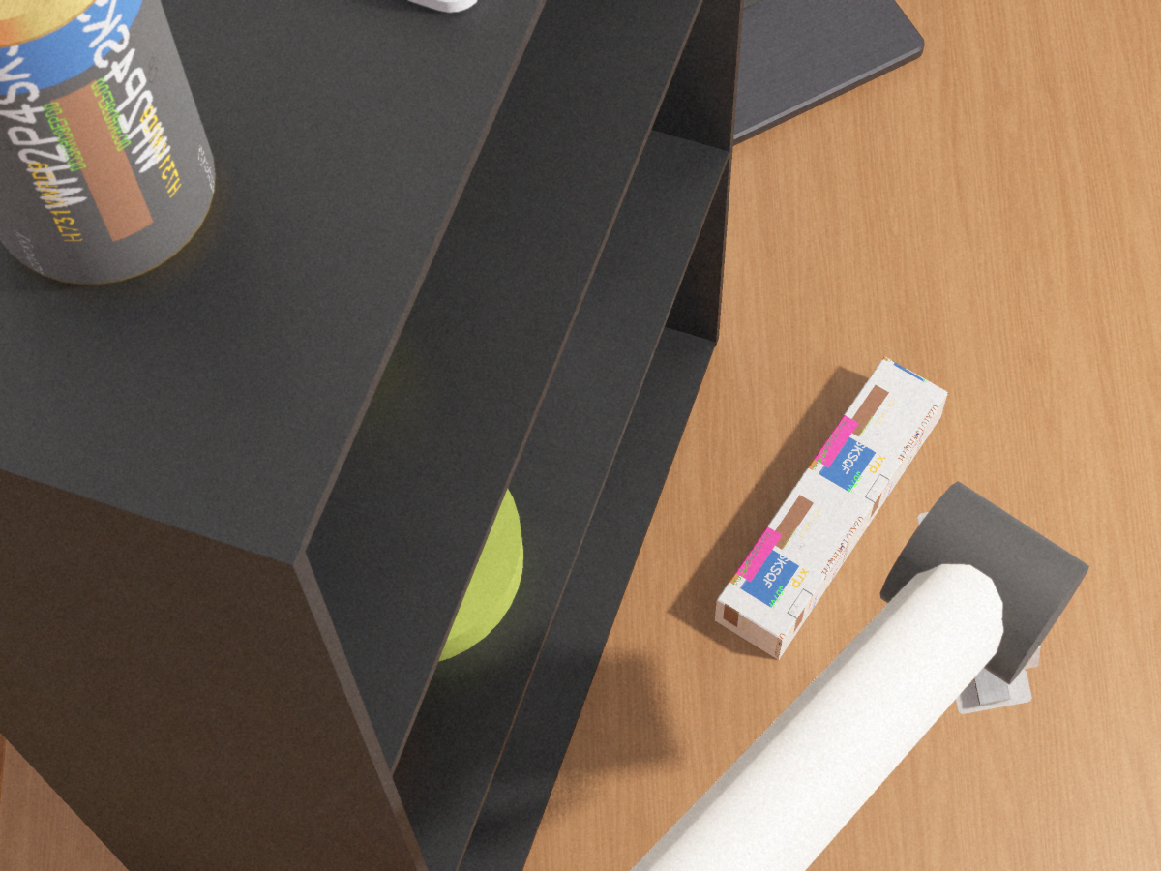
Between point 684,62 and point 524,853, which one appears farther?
point 524,853

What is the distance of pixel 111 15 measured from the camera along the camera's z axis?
20.01 inches

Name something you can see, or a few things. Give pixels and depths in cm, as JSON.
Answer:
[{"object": "box", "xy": [830, 508], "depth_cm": 125.6}]

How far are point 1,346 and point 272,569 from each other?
4.06 inches

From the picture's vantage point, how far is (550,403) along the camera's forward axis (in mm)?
1077

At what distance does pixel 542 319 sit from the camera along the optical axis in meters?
0.845

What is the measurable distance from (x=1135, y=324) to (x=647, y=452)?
1.071 ft

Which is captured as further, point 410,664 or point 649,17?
point 649,17

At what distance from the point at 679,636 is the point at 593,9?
1.544ft

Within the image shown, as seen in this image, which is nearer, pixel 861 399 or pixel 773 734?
pixel 773 734

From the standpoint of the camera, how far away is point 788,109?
1407mm

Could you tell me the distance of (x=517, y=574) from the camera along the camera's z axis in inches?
40.18

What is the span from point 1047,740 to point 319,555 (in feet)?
1.909

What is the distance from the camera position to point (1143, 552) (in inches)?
50.34

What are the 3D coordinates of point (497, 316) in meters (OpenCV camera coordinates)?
(-0.033, -0.048, 0.846)

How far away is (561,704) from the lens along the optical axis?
1.240 m

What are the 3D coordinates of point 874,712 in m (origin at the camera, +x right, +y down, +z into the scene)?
(0.100, 0.094, 0.712)

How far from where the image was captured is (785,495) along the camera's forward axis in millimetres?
1301
